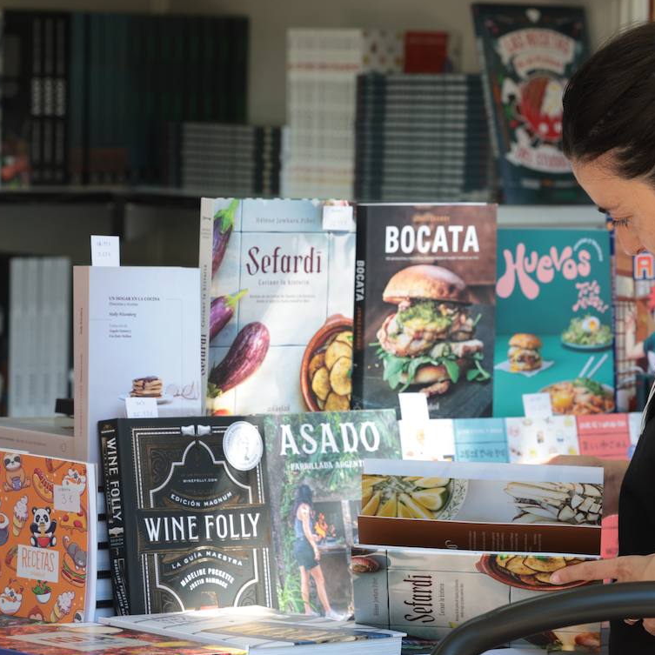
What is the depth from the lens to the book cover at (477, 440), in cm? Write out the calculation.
Opposite edges: (453, 440), (507, 440)
Physical size across the line of sight ~ 8.0 cm
Size in pixels = 507 - 453 = 54 px
Focal length ~ 2690 px
Distance = focal length * physical size / size in pixels = 2690 * 8.0 / 54 = 398.5 cm
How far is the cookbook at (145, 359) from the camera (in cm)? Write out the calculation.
Opposite edges: (93, 265), (93, 462)
Physical size across the line of sight ~ 25.4 cm
Size in pixels = 462 - 265 = 197 px
Distance = focal length * physical size / size in pixels = 2690 * 25.4 / 197 = 346.8 cm
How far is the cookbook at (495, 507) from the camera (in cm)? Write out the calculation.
Opposite edges: (359, 504), (602, 513)
Physical size across the line of sight ~ 30.7 cm
Size in pixels = sqrt((602 - 359)**2 + (513 - 504)**2) = 243 px
Distance = focal length * physical size / size in pixels = 2690 * 30.7 / 243 = 339.8 cm
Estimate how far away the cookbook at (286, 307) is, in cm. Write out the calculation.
Opposite edges: (277, 198), (277, 412)
Physical size across the line of sight ~ 30.2 cm
Size in pixels = 412 - 198 = 214 px
Distance = focal length * physical size / size in pixels = 2690 * 30.2 / 214 = 379.6 cm
